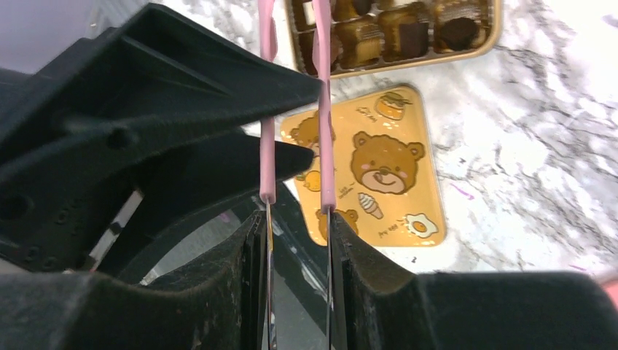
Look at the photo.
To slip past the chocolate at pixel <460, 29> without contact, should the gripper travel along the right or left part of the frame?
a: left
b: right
a
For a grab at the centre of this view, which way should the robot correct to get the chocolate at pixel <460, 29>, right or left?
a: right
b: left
a
